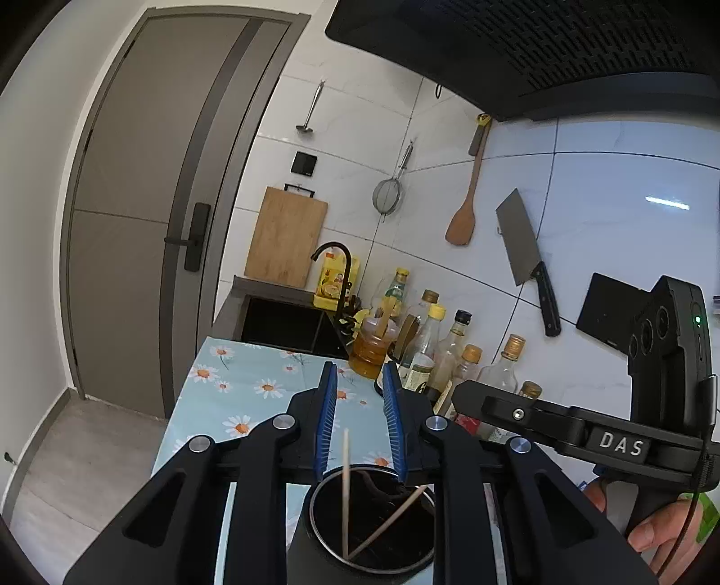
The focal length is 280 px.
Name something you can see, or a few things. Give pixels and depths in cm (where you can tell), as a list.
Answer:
- wooden spatula (464, 216): 62.7 cm
- black cylindrical holder (311, 563)
- cleaver (522, 243): 44.7 cm
- strainer (387, 196): 100.8 cm
- dark sink (288, 324): 109.0 cm
- daisy-print tablecloth (252, 374): 54.5 cm

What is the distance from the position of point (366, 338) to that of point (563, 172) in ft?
1.90

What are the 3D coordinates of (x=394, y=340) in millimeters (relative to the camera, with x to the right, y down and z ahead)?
(78, 94, 665)

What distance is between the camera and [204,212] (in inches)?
37.10

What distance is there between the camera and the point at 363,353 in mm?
687

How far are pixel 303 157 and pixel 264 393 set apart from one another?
0.89 meters

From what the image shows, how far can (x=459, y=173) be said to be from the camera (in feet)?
2.23

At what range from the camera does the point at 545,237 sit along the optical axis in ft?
1.35

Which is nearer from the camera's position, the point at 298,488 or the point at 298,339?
the point at 298,488

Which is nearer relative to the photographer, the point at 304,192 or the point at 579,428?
the point at 579,428

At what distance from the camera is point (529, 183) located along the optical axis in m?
0.45

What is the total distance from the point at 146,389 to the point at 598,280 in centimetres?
174.5

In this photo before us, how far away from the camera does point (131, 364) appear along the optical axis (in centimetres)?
101.8

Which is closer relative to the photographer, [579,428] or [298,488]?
[579,428]

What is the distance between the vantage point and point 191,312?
41.58 inches

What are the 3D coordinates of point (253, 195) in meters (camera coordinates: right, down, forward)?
(-0.428, -0.416, 0.980)

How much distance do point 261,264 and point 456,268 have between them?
75.7 centimetres

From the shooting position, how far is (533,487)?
0.05 metres
